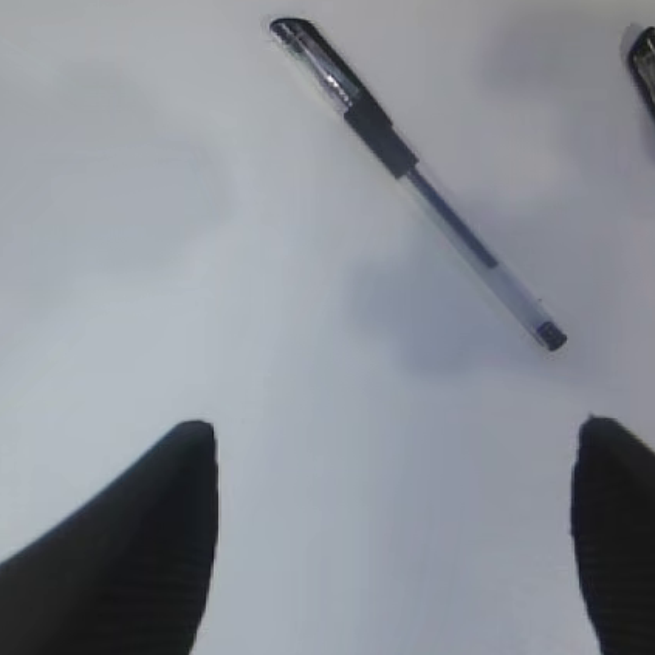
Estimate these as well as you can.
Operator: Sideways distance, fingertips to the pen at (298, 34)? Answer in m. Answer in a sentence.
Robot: The side-to-side move that centers the gripper on the pen at (298, 34) is 0.033 m to the left.
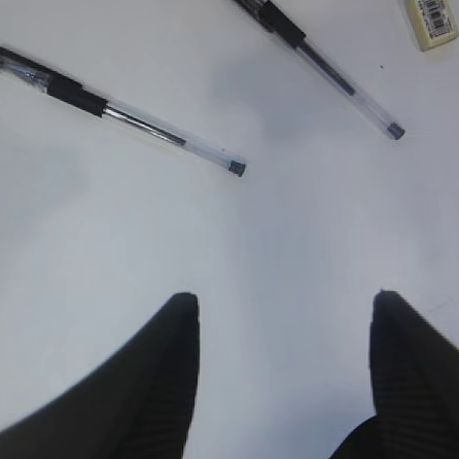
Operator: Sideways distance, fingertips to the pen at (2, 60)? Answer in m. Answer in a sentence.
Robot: The side-to-side move that centers the gripper on the pen at (2, 60) is 0.146 m to the left.
